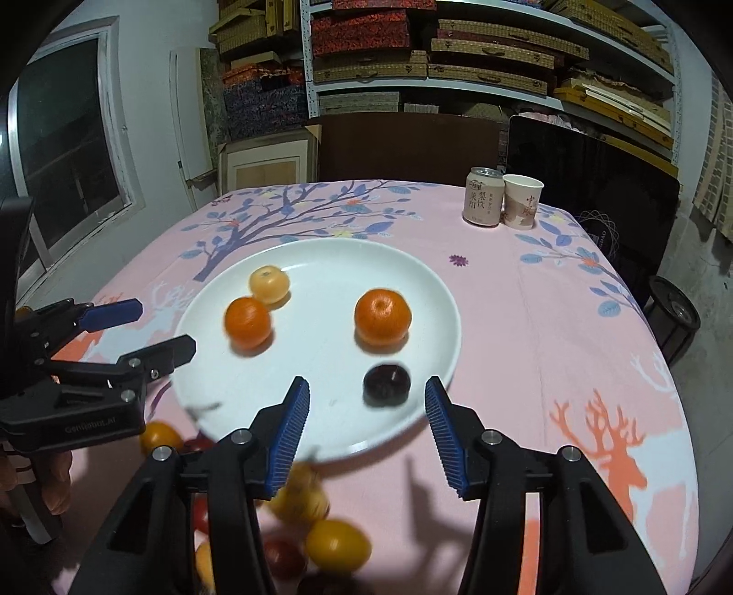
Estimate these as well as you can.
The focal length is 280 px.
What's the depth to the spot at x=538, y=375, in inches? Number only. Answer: 8.2
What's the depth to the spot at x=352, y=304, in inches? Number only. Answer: 11.0
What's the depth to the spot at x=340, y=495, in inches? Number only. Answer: 6.0
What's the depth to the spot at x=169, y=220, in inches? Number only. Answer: 45.8
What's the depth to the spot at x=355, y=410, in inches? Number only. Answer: 7.6
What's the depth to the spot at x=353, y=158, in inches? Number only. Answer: 46.4
